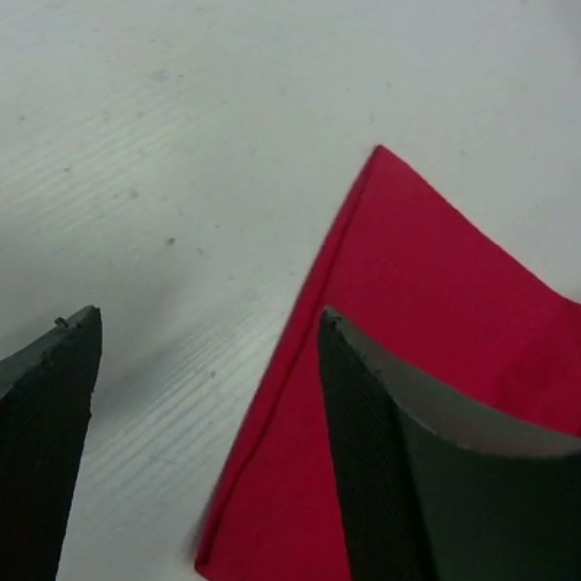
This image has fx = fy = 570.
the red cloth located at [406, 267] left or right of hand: Right
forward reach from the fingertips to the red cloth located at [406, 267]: 0.064 m
